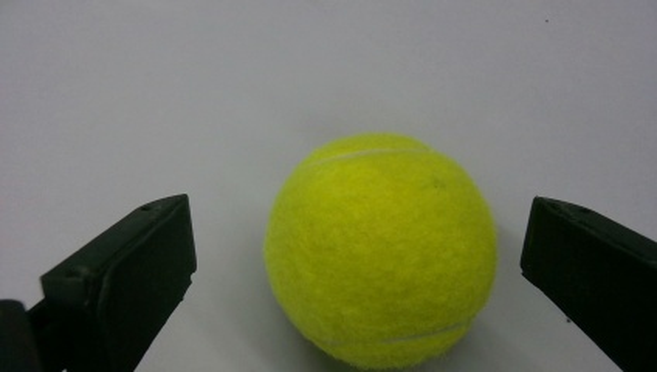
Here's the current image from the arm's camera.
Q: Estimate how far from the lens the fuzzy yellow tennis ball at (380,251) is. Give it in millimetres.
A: 71 millimetres
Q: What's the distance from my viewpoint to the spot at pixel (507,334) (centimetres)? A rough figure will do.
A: 12 centimetres
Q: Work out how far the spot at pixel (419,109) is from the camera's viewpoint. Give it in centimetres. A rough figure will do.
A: 17 centimetres
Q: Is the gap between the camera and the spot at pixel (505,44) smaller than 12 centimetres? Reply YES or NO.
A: NO
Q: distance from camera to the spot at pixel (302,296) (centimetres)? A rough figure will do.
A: 8 centimetres
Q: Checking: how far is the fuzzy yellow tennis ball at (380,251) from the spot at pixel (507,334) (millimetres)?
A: 82 millimetres
